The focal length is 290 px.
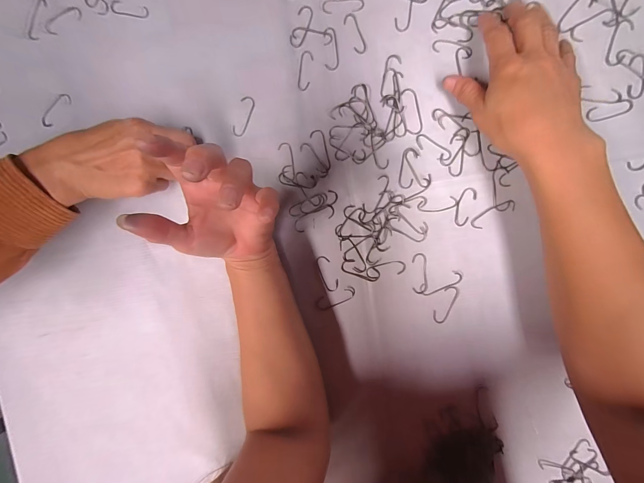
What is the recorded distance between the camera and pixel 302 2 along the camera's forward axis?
30.4 cm

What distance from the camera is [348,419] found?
1.108 ft

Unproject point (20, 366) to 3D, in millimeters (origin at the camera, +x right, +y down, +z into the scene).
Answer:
(-378, 157, 366)

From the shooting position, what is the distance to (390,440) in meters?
0.335

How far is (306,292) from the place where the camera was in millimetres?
328

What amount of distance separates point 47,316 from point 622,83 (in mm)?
673

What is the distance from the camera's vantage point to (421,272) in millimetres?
318

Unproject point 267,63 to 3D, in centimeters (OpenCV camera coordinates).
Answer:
(-5.8, -19.0, 31.2)

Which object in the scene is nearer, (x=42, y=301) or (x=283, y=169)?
(x=283, y=169)

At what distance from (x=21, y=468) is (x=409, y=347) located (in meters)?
0.516

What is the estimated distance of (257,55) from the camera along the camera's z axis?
1.024ft

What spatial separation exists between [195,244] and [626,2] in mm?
456

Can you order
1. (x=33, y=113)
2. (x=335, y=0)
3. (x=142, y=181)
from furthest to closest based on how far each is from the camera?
(x=33, y=113) → (x=335, y=0) → (x=142, y=181)

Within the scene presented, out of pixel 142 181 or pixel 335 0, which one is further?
pixel 335 0

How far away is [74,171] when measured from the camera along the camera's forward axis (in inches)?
9.86

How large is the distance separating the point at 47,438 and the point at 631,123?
74.9cm

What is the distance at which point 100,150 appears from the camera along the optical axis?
0.829ft

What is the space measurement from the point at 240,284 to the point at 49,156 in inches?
7.54

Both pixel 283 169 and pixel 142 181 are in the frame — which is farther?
pixel 283 169

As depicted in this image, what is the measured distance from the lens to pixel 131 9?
0.320 metres

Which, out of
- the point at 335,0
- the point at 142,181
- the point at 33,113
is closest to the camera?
the point at 142,181

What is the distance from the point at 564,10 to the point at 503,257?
9.73 inches

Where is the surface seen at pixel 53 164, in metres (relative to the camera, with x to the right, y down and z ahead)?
(-0.226, -0.065, 0.246)
